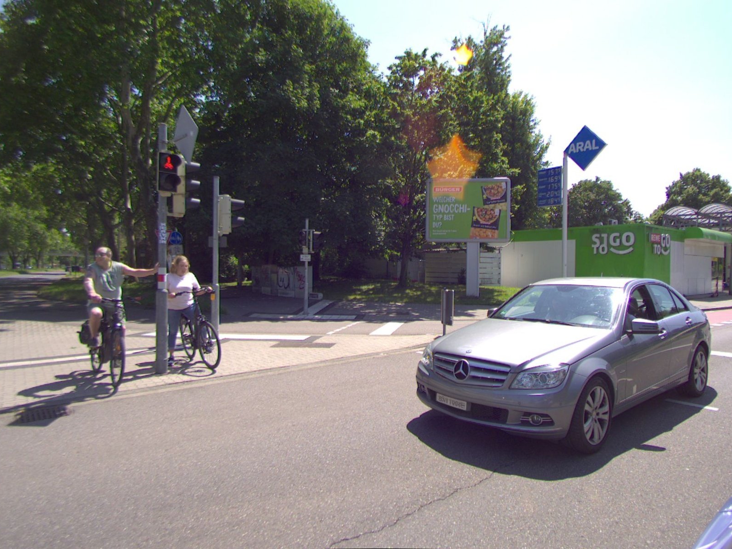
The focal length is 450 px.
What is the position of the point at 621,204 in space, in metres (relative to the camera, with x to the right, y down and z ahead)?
(38.43, -10.10, 66.84)

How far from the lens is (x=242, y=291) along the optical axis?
79.6 ft

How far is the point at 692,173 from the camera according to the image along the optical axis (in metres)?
66.1

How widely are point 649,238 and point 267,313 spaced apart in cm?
1881

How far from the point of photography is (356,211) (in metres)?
19.5

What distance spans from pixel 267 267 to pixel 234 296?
2.21 m

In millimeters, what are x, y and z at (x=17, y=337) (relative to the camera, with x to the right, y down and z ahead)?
(-7647, 1332, 10307)

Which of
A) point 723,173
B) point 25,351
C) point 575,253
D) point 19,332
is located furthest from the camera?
point 723,173

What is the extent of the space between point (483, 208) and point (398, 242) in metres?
8.49

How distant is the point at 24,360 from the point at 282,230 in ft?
40.3

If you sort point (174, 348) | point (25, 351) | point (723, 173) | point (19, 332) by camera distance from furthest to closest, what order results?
point (723, 173) → point (19, 332) → point (25, 351) → point (174, 348)

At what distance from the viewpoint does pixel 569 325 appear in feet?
14.9

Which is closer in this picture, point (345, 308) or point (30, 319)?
point (30, 319)

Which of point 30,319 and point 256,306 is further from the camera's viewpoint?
point 256,306

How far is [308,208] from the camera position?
19802 millimetres

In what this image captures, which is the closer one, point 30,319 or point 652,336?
point 652,336

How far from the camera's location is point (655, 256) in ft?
74.3

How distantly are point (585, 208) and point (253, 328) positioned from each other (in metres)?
62.7

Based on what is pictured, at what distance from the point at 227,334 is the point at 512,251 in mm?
21702

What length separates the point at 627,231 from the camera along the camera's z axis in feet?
74.7

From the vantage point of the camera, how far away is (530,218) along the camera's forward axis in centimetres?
4130

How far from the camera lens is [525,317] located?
494 cm

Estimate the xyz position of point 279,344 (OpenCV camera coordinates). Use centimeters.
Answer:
(-176, 137, 934)
